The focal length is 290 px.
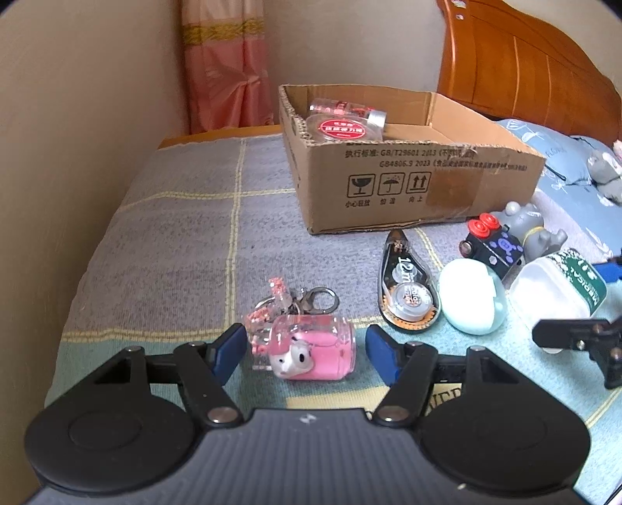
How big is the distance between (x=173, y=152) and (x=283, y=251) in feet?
0.83

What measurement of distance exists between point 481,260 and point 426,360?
14.2cm

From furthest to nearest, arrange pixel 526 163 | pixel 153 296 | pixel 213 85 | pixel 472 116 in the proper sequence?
pixel 213 85 → pixel 472 116 → pixel 526 163 → pixel 153 296

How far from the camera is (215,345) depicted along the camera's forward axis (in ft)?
0.37

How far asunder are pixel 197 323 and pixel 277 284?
0.06 m

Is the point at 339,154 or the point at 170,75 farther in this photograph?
the point at 170,75

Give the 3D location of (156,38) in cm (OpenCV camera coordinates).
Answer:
(-32.7, -48.0, 42.3)

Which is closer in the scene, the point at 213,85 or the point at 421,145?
the point at 421,145

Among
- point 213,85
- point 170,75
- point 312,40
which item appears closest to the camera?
point 170,75

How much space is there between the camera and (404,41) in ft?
2.86

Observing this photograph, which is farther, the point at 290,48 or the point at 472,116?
the point at 290,48

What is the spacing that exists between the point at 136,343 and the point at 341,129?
0.24 meters

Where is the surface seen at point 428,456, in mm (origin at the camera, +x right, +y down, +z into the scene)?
(23, 37, 43)

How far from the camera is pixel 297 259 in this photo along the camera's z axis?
21.2 cm

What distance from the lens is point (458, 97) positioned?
2.852ft

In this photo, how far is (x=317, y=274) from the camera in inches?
7.95

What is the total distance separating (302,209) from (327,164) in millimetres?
57

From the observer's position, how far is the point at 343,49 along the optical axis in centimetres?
89.0

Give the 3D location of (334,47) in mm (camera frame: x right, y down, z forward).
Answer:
(102, -808, 884)

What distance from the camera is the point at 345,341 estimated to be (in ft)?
0.45

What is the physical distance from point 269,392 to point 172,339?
0.224 ft

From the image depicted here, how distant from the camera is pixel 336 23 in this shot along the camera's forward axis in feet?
2.66

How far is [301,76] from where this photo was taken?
0.95m
